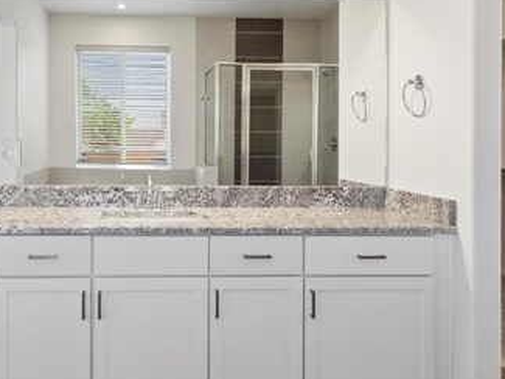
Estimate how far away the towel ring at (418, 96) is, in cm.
277.9
